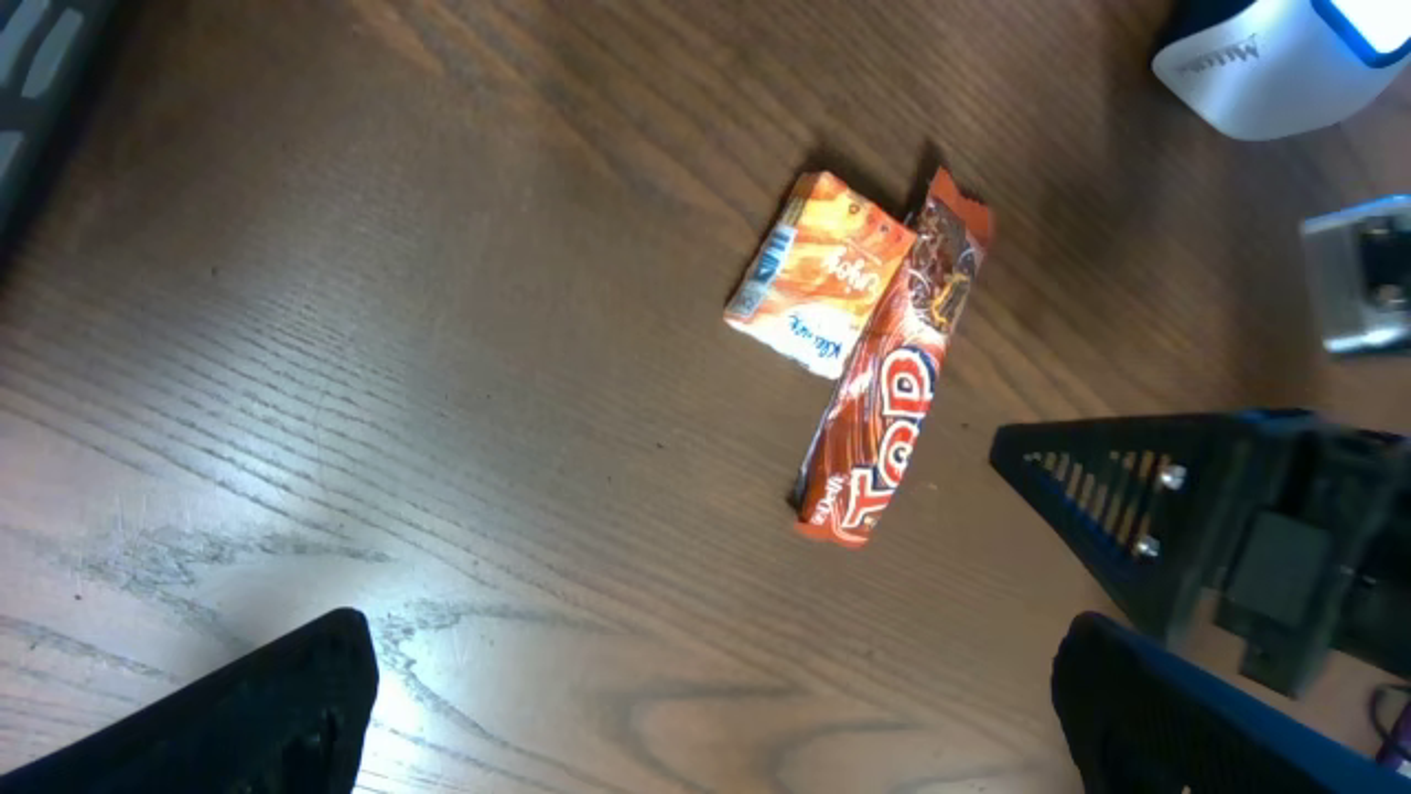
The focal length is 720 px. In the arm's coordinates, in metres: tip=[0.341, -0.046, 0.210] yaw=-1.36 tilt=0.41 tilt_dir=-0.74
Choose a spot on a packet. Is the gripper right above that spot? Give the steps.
Packet: pixel (869, 428)
Where the gripper would land: (529, 368)
Gap right in the picture ≈ 0.147 m
Gap up in the picture ≈ -0.031 m
Picture right, in the arm's axes = (cos(yaw), sin(yaw)) = (cos(-1.36), sin(-1.36)) = (0.209, -0.978)
Picture up, in the arm's axes = (-sin(yaw), cos(yaw)) = (0.978, 0.209)
Move = gap right × picture right + gap up × picture up = 0.147 × (0.209, -0.978) + (-0.031) × (0.978, 0.209) = (0.000, -0.150) m
Target = tip + move = (0.341, -0.046) + (0.000, -0.150) = (0.341, -0.196) m
Length of the move = √(0.000² + (-0.150)²) = 0.150 m
Lined up (within 0.02 m)? 0.150 ≥ 0.02, so no
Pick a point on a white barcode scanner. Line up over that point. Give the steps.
White barcode scanner: pixel (1275, 65)
Where the gripper would land: (529, 368)
Gap right in the picture ≈ 0.326 m
Gap up in the picture ≈ 0.134 m
Picture right, in the arm's axes = (cos(yaw), sin(yaw)) = (cos(-1.36), sin(-1.36)) = (0.209, -0.978)
Picture up, in the arm's axes = (-sin(yaw), cos(yaw)) = (0.978, 0.209)
Move = gap right × picture right + gap up × picture up = 0.326 × (0.209, -0.978) + 0.134 × (0.978, 0.209) = (0.199, -0.291) m
Target = tip + move = (0.341, -0.046) + (0.199, -0.291) = (0.540, -0.337) m
Length of the move = √(0.199² + (-0.291)²) = 0.353 m
Lined up before the move (within 0.02 m)? 0.353 ≥ 0.02, so no
